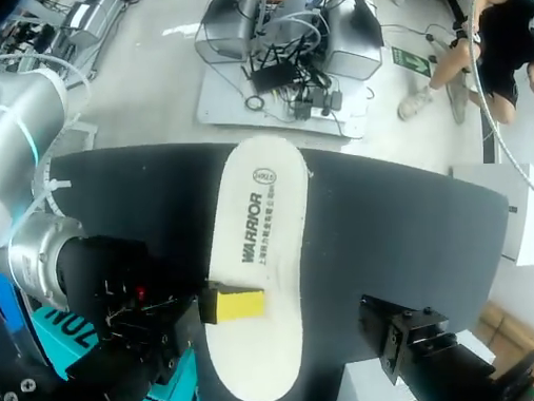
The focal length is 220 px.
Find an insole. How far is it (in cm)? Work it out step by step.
Pixel: (256, 351)
Opposite edges: (210, 268), (298, 271)
Apparent span = √((298 − 210)² + (271 − 268)²) = 88 px
True span ≈ 6.8 cm
Depth = focal length × true span / apparent span = 220 × 6.8 / 88 = 17.0 cm
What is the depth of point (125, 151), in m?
0.32
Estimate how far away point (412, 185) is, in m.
0.33
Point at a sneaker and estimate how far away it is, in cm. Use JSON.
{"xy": [418, 100], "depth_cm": 90.8}
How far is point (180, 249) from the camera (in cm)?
34.3
